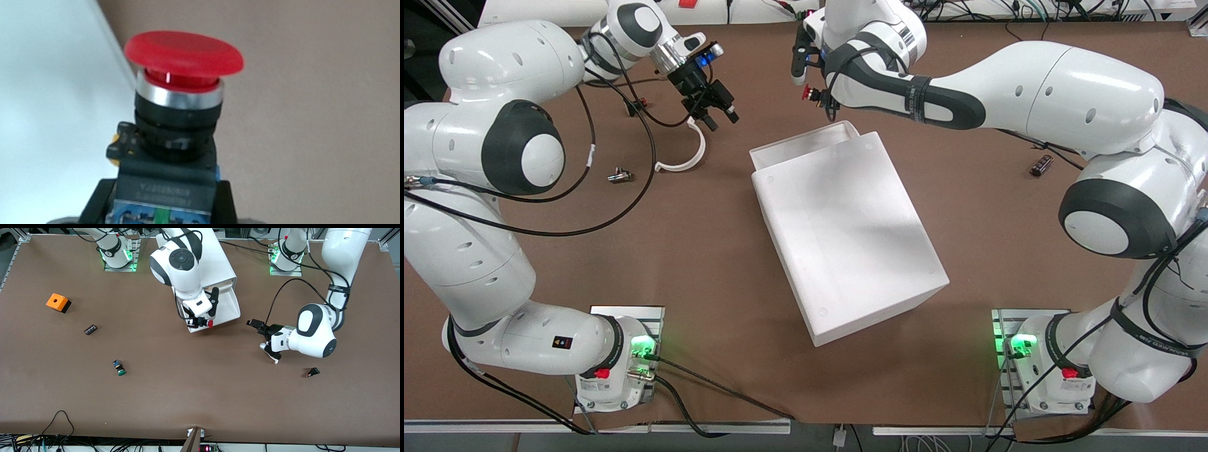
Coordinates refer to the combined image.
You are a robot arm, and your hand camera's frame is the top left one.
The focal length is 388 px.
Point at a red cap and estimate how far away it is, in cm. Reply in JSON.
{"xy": [182, 54], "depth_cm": 12.2}
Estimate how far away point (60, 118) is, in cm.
27.9
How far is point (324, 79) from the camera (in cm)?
40.8
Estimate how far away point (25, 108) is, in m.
0.278
